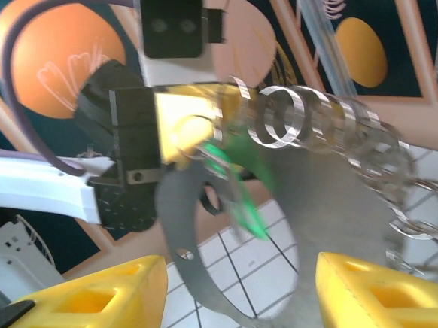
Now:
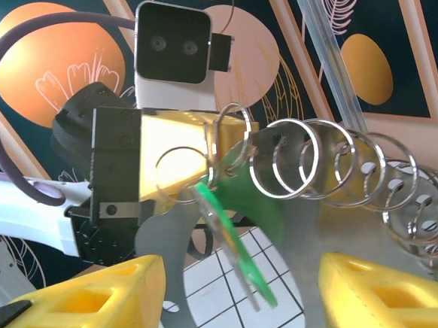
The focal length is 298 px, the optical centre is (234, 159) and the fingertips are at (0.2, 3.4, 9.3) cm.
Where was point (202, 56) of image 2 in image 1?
[198, 30]
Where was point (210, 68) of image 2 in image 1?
[206, 41]
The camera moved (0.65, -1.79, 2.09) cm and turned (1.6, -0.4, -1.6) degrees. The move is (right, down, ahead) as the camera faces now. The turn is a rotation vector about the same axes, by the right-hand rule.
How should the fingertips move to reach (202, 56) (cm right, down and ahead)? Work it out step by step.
Same point in image 1: (198, 30)
Lens distortion: small
Without the rotation = (198, 30) rotated by (-1.6, 0.4, 1.6) degrees = (204, 39)
Disparity in y = 39 - 56 = -17 px
Pixels from centre = 39 - 159 = -120 px
Depth = (focal length * move down - pixels from centre * move ahead) / disparity = (298 * (-1.79) - (-120) * 2.09) / (-17) = (-533.42 - (-250.8)) / (-17) = -282.62 / (-17) = 16.6 cm
Right of the camera = (x - centre x) * depth / focal length = (202 - 234) * 16.6 / 298 = -1.8 cm
Down from the camera = (y - centre y) * depth / focal length = (56 - 159) * 16.6 / 298 = -5.7 cm
From the fingertips = (right, down, depth) - fingertips = (-1.8, -5.7, 16.6) - (0.2, 3.4, 9.3) = (-2.0, -9.1, 7.3) cm
Would the fingertips close on that exact spot? no
